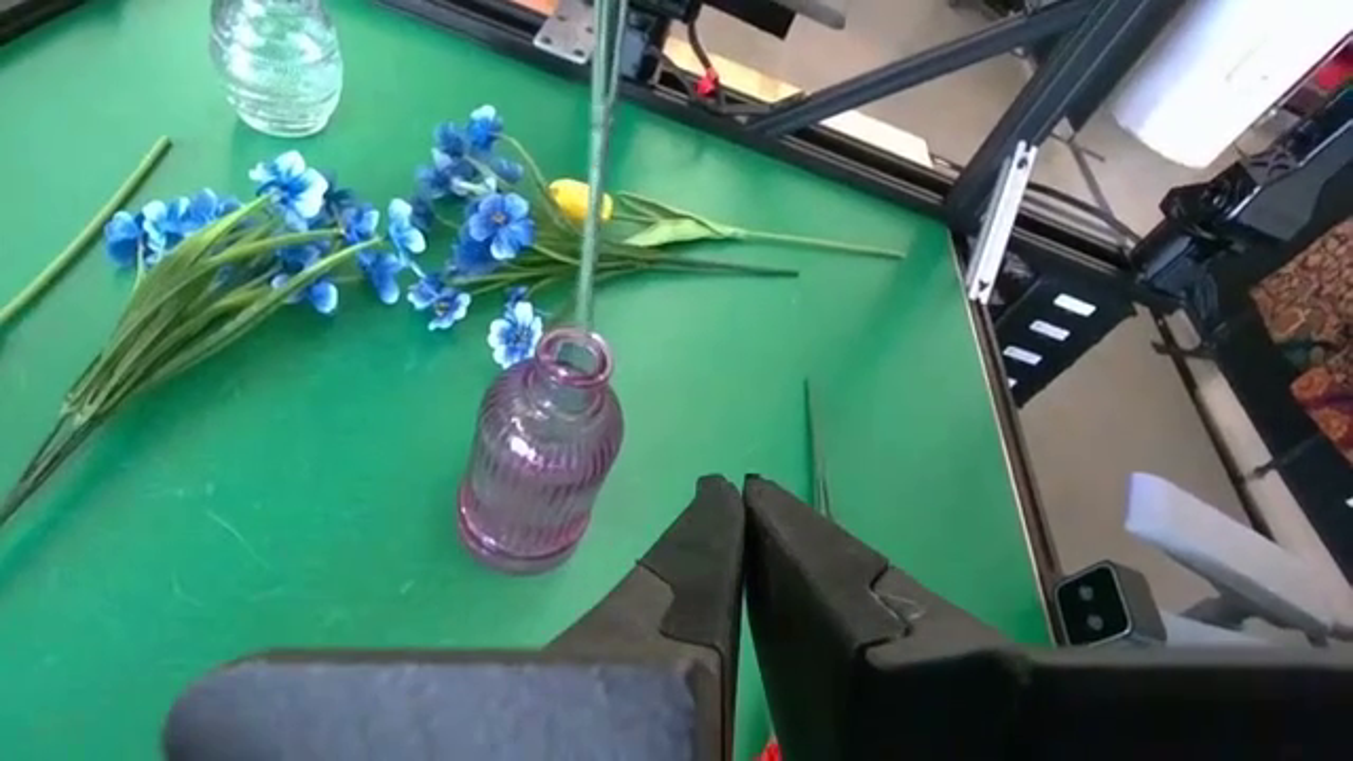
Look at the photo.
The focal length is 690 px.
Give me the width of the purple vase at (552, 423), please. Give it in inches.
2.2 inches
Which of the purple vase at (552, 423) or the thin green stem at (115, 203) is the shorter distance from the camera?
the purple vase
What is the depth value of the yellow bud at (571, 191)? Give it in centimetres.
48.0 centimetres
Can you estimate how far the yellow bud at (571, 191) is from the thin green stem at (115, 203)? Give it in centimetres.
26.1 centimetres
